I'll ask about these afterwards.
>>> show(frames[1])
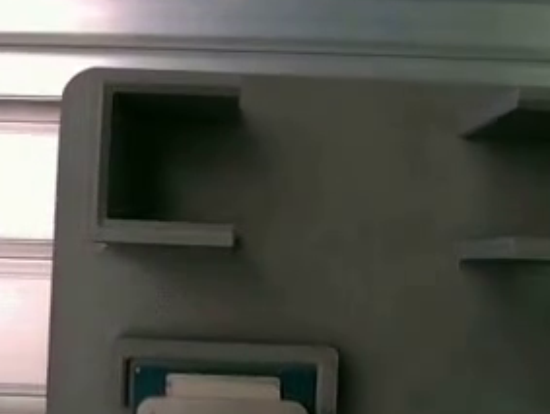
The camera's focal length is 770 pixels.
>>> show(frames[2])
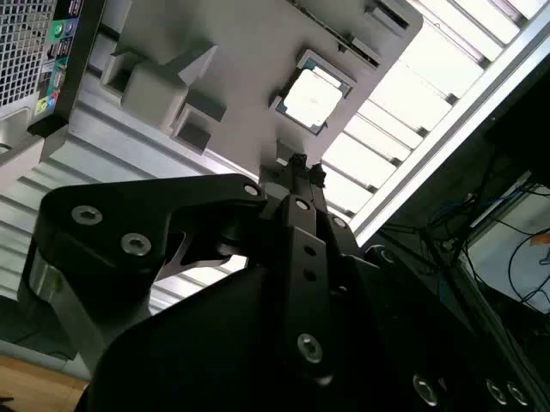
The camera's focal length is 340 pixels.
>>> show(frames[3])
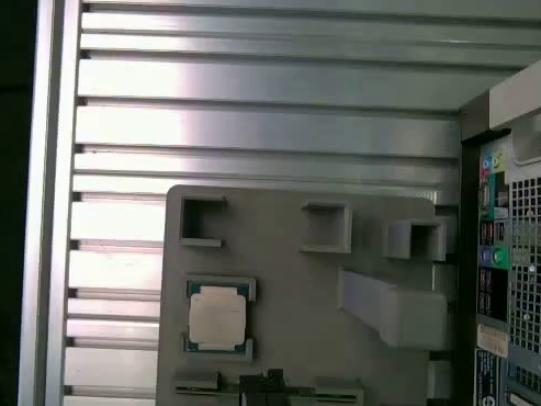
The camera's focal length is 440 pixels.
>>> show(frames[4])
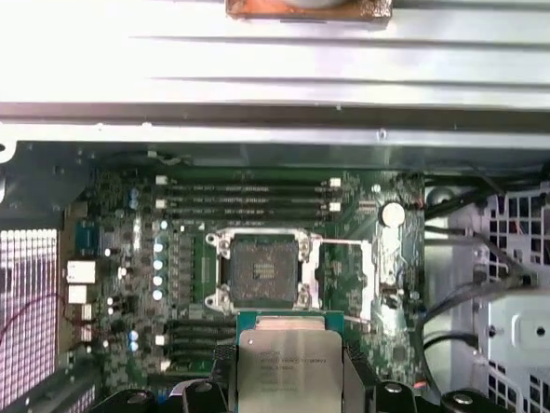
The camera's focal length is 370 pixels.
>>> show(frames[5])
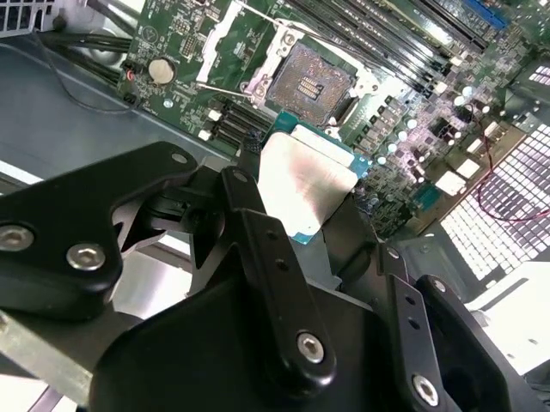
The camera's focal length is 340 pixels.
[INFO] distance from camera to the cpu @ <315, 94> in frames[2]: 308 millimetres
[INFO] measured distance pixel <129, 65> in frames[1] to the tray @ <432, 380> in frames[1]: 119 millimetres
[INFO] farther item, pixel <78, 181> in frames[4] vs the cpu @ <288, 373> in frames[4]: pixel <78, 181> in frames[4]
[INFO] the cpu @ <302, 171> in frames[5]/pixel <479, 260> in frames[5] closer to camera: the cpu @ <302, 171> in frames[5]
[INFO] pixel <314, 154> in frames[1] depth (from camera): 209 millimetres
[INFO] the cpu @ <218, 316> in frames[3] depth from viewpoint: 329 millimetres
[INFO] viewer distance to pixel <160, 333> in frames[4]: 319 millimetres
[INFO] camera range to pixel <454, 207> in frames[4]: 342 millimetres
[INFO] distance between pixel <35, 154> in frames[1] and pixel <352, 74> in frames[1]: 91 millimetres
